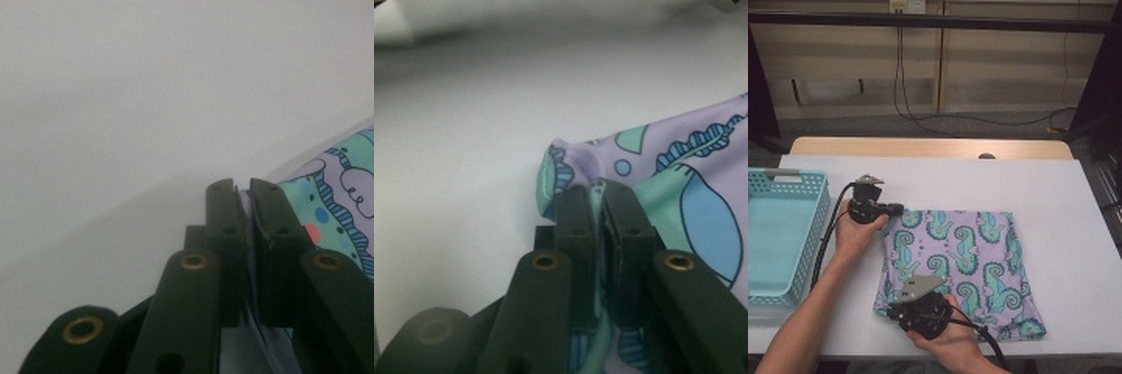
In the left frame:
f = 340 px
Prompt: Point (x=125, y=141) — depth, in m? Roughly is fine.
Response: Maybe 0.13 meters.

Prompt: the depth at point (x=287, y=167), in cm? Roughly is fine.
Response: 14 centimeters, roughly.

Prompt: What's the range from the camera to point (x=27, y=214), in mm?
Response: Point (x=27, y=214) sits about 109 millimeters away.

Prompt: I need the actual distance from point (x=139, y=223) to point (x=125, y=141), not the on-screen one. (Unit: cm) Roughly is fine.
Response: 4 centimeters or so.

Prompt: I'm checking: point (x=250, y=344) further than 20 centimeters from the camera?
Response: No

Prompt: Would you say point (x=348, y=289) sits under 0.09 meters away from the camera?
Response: Yes

